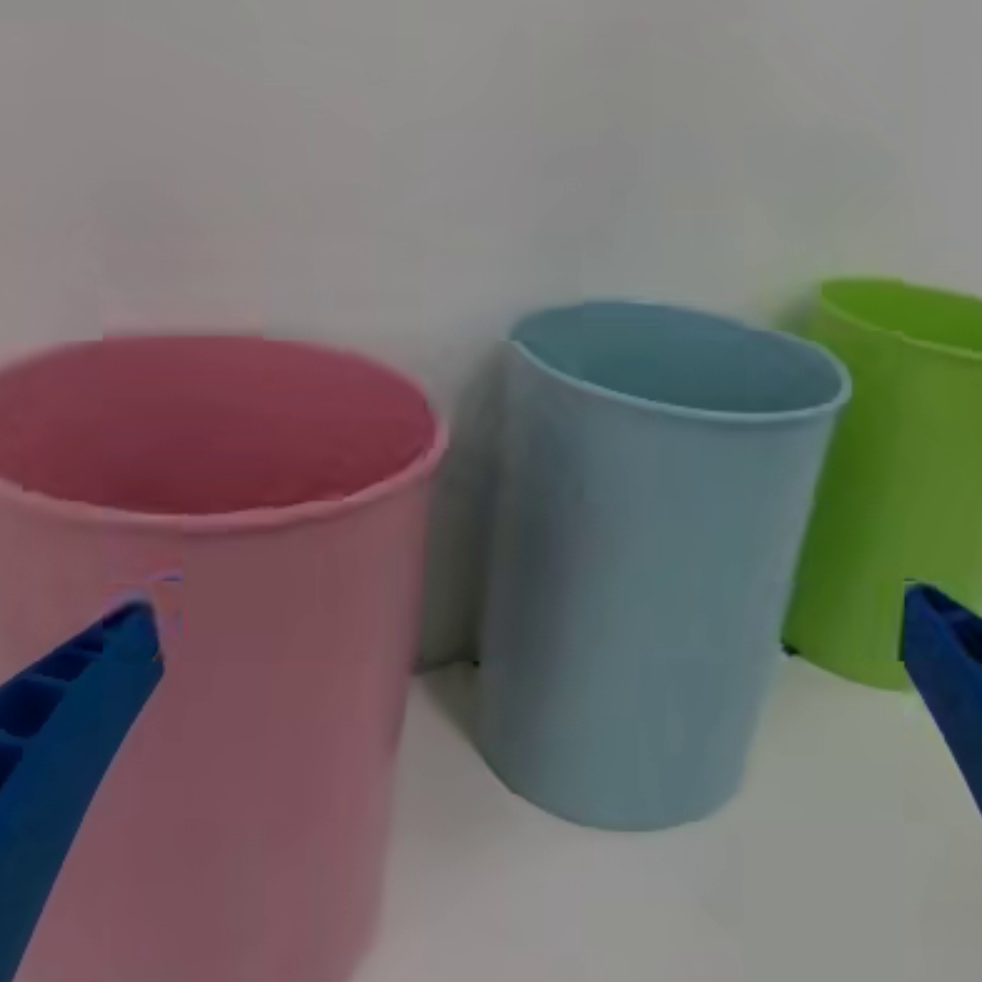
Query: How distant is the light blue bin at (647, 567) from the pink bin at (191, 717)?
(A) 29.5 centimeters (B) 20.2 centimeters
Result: B
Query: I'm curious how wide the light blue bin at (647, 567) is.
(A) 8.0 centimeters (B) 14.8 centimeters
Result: B
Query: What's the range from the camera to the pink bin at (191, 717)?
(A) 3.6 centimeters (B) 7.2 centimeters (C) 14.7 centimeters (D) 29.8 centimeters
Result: D
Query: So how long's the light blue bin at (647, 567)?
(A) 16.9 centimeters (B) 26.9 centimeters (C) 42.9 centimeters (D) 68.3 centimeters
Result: B
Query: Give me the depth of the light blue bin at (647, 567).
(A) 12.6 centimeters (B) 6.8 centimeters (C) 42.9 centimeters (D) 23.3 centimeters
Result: C
